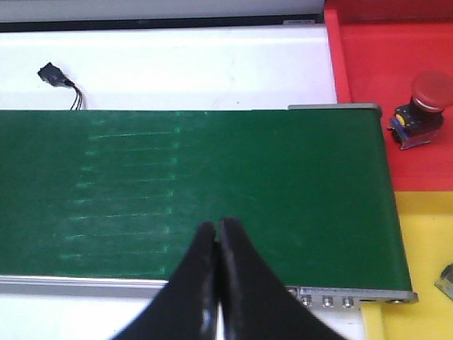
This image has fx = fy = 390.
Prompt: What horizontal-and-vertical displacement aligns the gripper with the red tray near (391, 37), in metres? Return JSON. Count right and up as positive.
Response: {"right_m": 0.201, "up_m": 0.025}

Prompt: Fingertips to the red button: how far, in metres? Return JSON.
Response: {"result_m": 0.284}

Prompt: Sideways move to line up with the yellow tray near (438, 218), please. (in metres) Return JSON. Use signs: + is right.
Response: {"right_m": 0.191}

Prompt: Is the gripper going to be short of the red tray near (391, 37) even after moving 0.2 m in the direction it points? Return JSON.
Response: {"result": true}

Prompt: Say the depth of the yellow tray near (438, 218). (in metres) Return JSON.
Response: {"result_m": 0.344}

